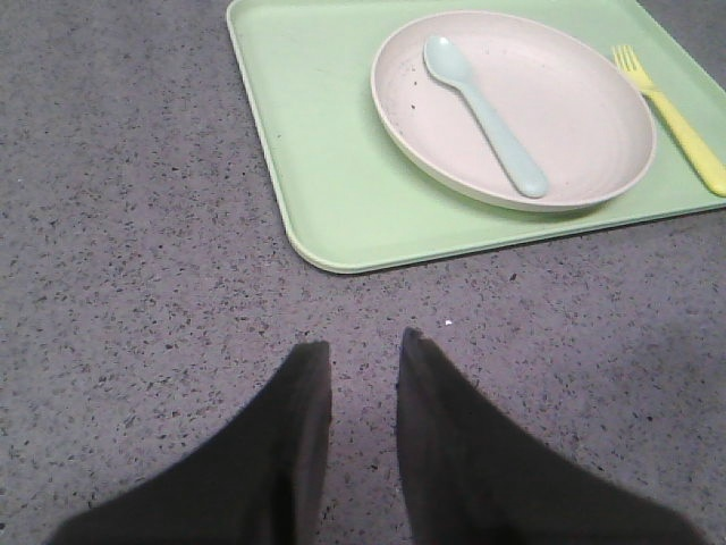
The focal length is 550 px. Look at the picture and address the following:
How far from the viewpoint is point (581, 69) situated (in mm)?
431

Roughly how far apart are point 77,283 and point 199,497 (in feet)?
0.85

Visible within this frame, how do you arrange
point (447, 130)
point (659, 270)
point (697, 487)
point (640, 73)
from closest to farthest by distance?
point (697, 487)
point (659, 270)
point (447, 130)
point (640, 73)

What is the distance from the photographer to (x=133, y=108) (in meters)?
0.36

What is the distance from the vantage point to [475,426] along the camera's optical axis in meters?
0.08

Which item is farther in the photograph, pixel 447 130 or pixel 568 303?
pixel 447 130

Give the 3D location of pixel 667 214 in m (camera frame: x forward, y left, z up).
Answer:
(0.362, -0.196, 0.021)

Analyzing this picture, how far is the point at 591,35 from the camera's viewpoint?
49.6 cm

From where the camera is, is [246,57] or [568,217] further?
[246,57]

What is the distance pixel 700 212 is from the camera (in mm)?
384

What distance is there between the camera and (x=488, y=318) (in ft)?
1.01

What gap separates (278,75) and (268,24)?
0.06 m

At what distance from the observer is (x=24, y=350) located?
0.26 metres

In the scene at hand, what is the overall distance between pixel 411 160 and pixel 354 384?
0.16 m

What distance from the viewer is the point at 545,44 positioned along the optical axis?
0.44m

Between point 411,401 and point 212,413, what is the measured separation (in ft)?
0.59

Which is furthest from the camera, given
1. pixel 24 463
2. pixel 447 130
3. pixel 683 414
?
pixel 447 130

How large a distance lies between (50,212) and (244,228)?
10.5 cm

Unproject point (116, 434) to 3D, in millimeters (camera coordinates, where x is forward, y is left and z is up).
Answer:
(246, 109, -82)

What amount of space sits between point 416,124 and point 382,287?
5.34 inches

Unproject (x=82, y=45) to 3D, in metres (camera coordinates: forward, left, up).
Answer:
(0.394, 0.198, 0.141)

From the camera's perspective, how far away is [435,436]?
0.09m
